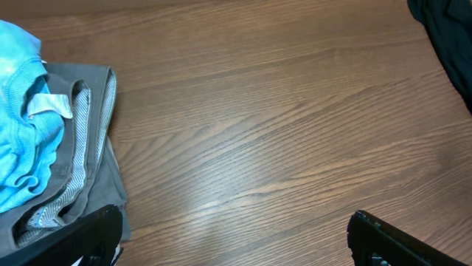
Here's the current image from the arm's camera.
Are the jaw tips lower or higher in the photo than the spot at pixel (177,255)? In the photo, the jaw tips appear higher than the spot at pixel (177,255).
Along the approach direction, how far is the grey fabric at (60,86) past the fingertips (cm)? 18.3 cm or so.
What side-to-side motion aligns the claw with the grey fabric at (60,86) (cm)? 19.2 cm left.
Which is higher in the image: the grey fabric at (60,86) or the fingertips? The grey fabric at (60,86) is higher in the image.
